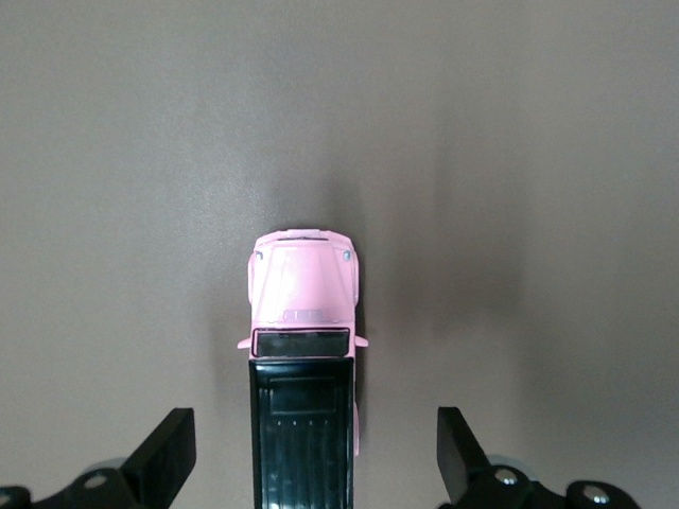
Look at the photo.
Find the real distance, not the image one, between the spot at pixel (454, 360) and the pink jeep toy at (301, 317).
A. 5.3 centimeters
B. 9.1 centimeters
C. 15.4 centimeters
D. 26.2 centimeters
B.
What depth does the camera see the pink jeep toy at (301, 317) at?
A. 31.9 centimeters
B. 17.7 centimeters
B.
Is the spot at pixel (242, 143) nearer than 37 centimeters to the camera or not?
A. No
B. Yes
B.
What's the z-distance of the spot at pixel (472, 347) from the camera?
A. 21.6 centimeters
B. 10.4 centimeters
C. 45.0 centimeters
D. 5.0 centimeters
A.
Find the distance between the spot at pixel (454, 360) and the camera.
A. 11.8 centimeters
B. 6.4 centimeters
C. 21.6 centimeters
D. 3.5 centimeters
C.
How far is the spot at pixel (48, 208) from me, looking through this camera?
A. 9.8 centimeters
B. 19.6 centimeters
B.
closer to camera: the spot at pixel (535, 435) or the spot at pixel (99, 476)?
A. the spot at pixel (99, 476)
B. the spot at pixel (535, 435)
A.
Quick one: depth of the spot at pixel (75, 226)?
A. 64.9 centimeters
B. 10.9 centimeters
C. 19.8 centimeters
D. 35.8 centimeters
C.
